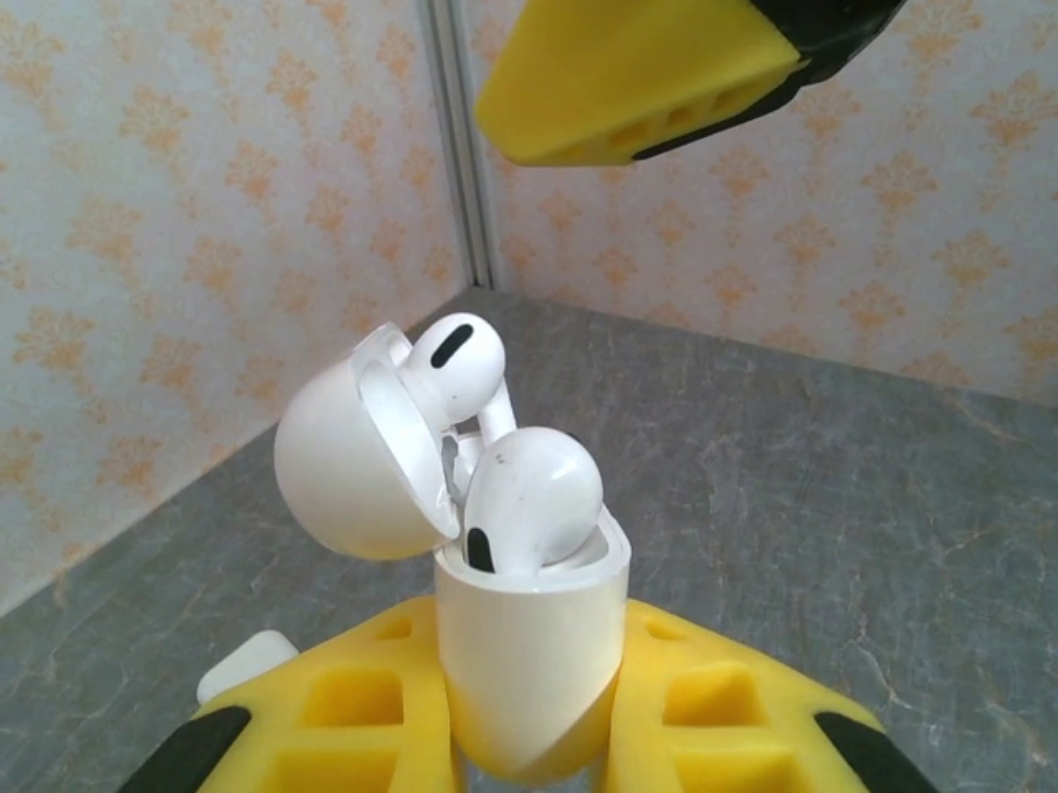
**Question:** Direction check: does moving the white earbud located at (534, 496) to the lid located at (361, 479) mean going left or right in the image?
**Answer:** Left

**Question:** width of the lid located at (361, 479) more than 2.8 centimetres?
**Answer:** No

